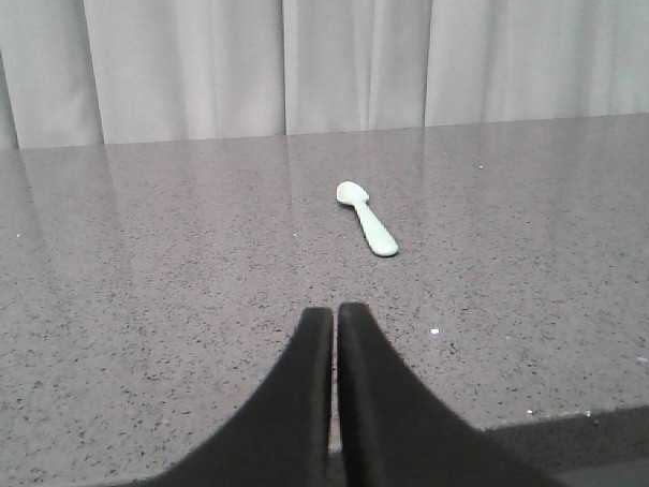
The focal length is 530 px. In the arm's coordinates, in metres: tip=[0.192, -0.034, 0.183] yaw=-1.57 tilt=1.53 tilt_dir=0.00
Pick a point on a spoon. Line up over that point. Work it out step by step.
Spoon: at (351, 194)
Spot straight below the gripper: below the picture
Gap right in the picture: about 0.030 m
Gap up in the picture: about 0.407 m
Picture right, in the arm's axes = (cos(yaw), sin(yaw)) = (cos(-1.57), sin(-1.57)) = (0.001, -1.000)
Picture up, in the arm's axes = (-sin(yaw), cos(yaw)) = (1.000, 0.001)
Move = gap right * picture right + gap up * picture up = 0.030 * (0.001, -1.000) + 0.407 * (1.000, 0.001) = (0.407, -0.030) m
New position = tip + move = (0.192, -0.034) + (0.407, -0.030) = (0.599, -0.064) m
Length of the move = sqrt(0.407^2 + (-0.030)^2) = 0.408 m
Lined up to begin with (within 0.02 m)? 0.408 >= 0.02, so no
